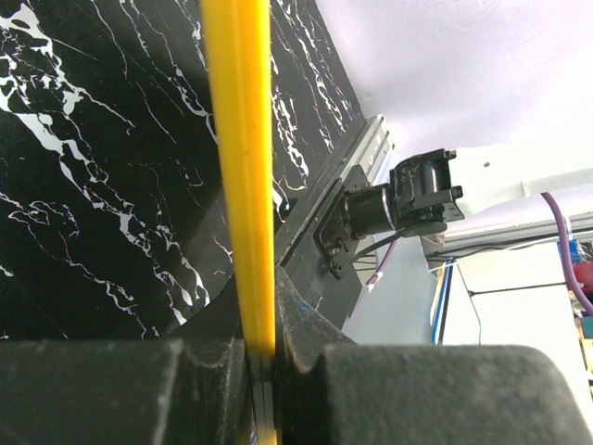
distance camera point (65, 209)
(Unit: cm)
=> 22.9 centimetres
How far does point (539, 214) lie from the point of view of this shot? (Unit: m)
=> 0.759 metres
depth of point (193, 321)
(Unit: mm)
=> 90 millimetres
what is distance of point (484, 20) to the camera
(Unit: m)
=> 0.624 metres
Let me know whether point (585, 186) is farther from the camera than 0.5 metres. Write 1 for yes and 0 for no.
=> 1
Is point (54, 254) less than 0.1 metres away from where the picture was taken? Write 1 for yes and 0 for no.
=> 0
